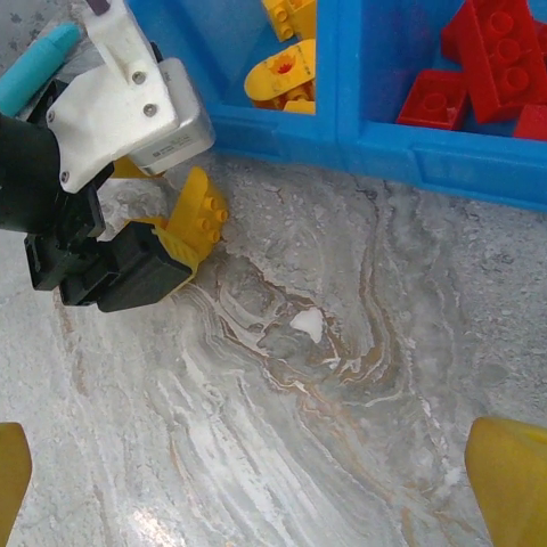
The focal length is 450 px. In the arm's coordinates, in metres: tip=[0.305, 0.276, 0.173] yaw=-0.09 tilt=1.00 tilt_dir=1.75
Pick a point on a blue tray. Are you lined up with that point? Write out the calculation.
Blue tray: at (375, 45)
Going straight down, the gripper lands at: (371, 482)
Error right in the image: about 0.046 m
Error up in the image: about 0.189 m
Image right, in the arm's axes = (cos(yaw), sin(yaw)) = (cos(-0.09), sin(-0.09)) = (0.996, -0.090)
Image up, in the arm's axes = (-sin(yaw), cos(yaw)) = (0.090, 0.996)
Move = error right * image right + error up * image up = 0.046 * (0.996, -0.090) + 0.189 * (0.090, 0.996) = (0.063, 0.184) m
Target = tip + move = (0.305, 0.276) + (0.063, 0.184) = (0.368, 0.460) m
Distance to move = sqrt(0.063^2 + 0.184^2) = 0.194 m
Lined up (within 0.02 m)? 0.194 >= 0.02, so no
